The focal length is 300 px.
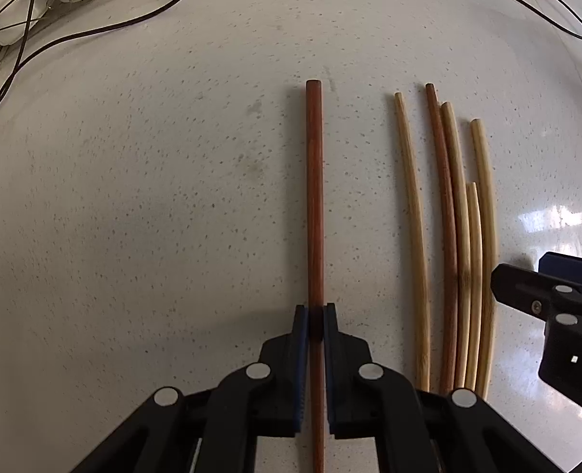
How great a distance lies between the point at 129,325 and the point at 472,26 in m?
0.292

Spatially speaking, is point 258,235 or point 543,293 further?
point 258,235

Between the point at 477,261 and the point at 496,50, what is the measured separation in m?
0.159

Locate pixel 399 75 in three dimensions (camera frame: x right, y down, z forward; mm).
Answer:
(59, -91, 139)

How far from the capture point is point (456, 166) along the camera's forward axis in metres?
0.129

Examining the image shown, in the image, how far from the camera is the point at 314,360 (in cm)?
12.4

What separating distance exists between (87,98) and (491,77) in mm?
264

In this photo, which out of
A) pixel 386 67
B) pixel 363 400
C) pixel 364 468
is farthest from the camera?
pixel 386 67

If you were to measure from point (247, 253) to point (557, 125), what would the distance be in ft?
0.746

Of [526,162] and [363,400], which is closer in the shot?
[363,400]

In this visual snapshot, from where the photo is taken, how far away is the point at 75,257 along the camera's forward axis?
13.3 cm

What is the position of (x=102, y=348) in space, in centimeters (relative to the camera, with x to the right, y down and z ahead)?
(-10.4, 5.9, 12.8)

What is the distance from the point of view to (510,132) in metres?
0.135

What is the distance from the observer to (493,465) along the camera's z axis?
0.037 meters

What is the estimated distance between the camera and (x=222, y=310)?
0.129 meters

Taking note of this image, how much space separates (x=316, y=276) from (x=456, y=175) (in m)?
0.086

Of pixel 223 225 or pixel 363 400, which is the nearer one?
pixel 363 400

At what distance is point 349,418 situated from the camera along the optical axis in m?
0.061

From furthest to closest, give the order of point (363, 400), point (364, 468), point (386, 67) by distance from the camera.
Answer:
point (386, 67) > point (364, 468) > point (363, 400)

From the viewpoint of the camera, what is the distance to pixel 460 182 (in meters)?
0.127

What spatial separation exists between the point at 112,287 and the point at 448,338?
17.1 centimetres

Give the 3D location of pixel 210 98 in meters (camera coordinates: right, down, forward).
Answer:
(-0.044, -0.072, 0.140)

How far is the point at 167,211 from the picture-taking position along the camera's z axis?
13.4 centimetres
